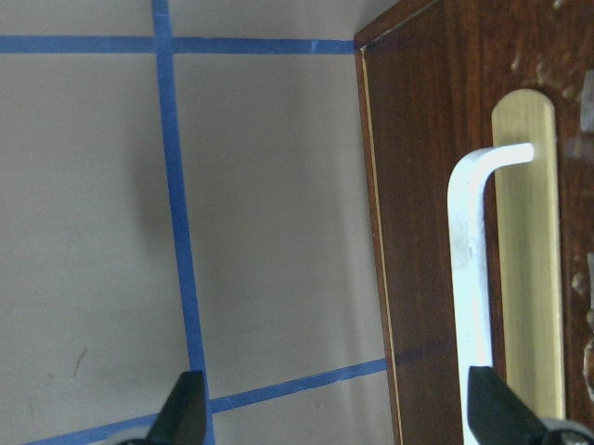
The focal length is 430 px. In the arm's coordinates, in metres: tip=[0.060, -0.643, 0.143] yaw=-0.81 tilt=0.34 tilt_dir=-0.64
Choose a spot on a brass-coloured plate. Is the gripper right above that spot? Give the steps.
Brass-coloured plate: at (522, 116)
Going straight down, the gripper lands at: (249, 296)
Error right in the image: about 0.078 m
Error up in the image: about 0.097 m
Image right, in the arm's axes = (cos(yaw), sin(yaw)) = (cos(-0.81), sin(-0.81)) = (0.689, -0.724)
Image up, in the arm's axes = (-sin(yaw), cos(yaw)) = (0.724, 0.689)
Move = error right * image right + error up * image up = 0.078 * (0.689, -0.724) + 0.097 * (0.724, 0.689) = (0.124, 0.010) m
Goal = tip + move = (0.060, -0.643) + (0.124, 0.010) = (0.184, -0.633) m
Distance to move = sqrt(0.124^2 + 0.010^2) = 0.124 m
Lined up (within 0.02 m)? 0.124 >= 0.02, so no
